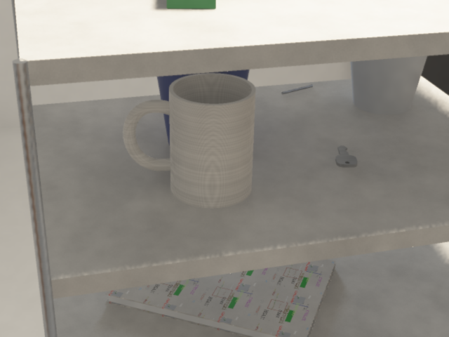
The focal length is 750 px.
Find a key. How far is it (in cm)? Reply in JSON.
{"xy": [345, 159], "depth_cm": 65.7}
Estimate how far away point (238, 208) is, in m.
0.58
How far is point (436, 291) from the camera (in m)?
0.75
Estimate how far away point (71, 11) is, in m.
0.51
